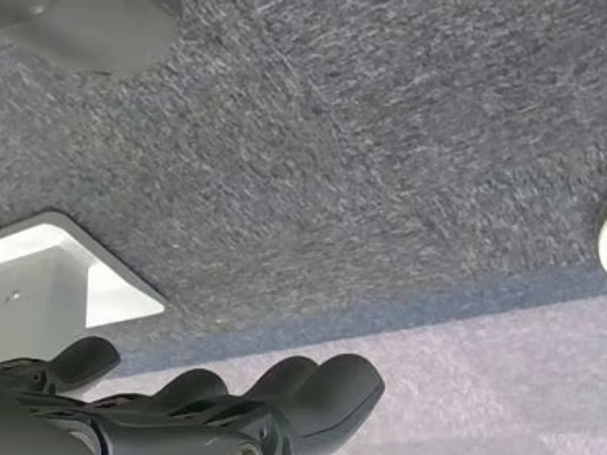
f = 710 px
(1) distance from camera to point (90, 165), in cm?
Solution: Approx. 117.7 centimeters.
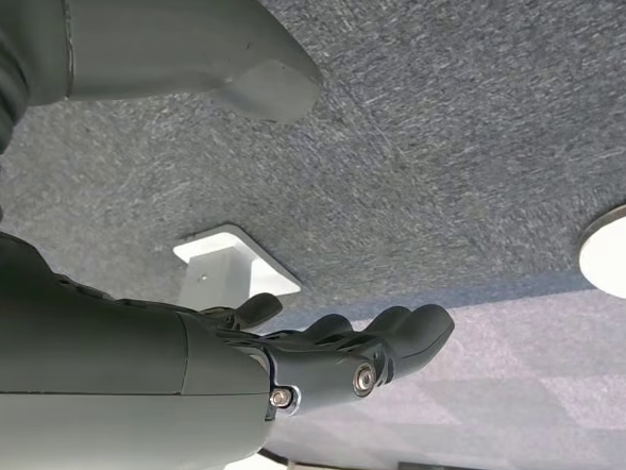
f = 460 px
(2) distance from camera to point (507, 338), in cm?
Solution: Approx. 153.6 centimeters.
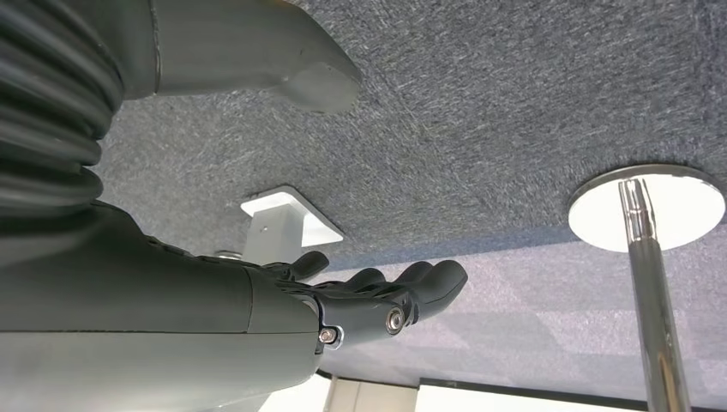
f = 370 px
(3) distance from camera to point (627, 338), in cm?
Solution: Approx. 179.4 centimeters.
